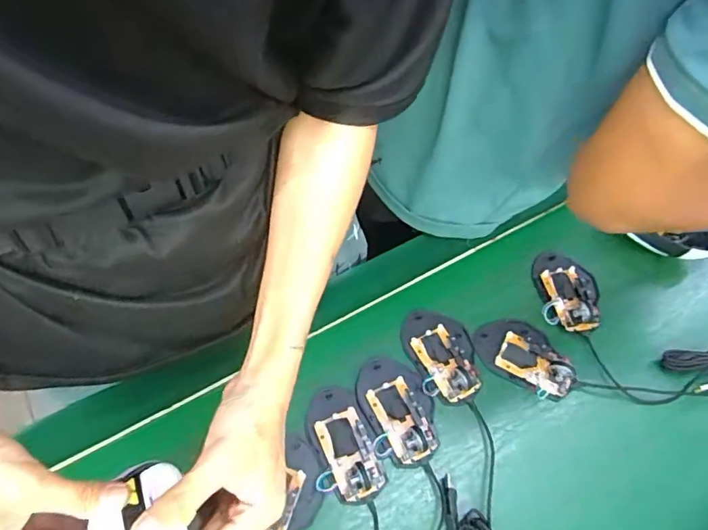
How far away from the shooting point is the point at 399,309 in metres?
0.58

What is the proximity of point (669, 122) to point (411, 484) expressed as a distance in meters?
0.37

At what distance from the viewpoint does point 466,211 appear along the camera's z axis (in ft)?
1.96

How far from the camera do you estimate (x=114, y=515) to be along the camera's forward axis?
294mm

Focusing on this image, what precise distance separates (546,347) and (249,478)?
376 millimetres

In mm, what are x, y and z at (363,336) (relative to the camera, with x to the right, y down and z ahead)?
(11, 80, 557)

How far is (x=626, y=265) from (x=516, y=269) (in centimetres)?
14.0

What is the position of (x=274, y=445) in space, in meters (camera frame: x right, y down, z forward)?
(-0.051, 0.117, 0.324)

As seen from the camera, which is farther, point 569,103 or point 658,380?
point 658,380

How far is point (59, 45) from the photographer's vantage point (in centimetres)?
20.2

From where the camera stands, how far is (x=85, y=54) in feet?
0.70

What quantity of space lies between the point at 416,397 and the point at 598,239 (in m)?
0.33

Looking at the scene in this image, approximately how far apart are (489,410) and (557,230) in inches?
10.30

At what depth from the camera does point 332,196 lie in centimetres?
36.8

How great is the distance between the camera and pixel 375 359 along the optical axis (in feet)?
1.77

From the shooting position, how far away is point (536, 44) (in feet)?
1.28

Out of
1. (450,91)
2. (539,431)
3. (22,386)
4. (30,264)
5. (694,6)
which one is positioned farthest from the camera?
(539,431)

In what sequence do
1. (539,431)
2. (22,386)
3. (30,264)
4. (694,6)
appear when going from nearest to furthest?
(694,6), (30,264), (22,386), (539,431)

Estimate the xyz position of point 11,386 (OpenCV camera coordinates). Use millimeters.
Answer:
(-271, 96, 397)

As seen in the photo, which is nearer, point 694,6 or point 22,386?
point 694,6

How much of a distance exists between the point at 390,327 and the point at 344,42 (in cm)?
33.8

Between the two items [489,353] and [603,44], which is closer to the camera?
[603,44]

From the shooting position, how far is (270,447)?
0.32 meters
